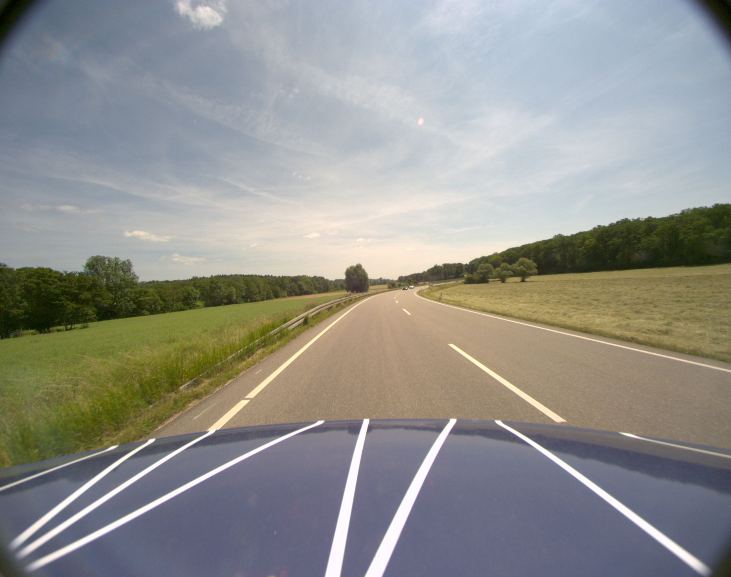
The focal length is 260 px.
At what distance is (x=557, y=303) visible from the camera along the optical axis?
27.7 metres

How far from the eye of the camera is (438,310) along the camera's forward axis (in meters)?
18.1

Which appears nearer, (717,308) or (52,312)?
(717,308)

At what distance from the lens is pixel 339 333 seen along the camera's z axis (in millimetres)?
9640

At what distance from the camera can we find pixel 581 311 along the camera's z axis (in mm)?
20038

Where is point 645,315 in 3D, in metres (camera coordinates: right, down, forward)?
(17.58, 1.54, 16.18)

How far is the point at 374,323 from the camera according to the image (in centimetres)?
1222

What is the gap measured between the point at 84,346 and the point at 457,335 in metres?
21.6

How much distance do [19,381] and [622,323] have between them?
84.7 feet

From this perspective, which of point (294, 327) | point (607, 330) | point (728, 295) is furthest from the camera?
point (728, 295)

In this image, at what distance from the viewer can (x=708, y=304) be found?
19923 mm

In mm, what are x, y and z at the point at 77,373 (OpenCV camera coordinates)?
(-9709, 2744, 8603)

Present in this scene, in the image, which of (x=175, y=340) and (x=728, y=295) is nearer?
(x=175, y=340)

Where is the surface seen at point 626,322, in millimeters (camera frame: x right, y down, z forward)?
(14725, 1749, 14570)

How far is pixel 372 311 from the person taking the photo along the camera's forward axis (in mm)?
17842

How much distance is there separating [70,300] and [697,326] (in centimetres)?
7618

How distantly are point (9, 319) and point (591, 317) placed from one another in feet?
256

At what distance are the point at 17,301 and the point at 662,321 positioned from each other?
77.2 m

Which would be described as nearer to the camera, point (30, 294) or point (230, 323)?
point (230, 323)

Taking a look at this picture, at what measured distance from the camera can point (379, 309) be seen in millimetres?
19925

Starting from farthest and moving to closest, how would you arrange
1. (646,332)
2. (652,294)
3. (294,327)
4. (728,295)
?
(652,294) > (728,295) > (646,332) > (294,327)

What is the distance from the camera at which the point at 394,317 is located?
1425 cm

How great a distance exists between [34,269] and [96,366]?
200ft
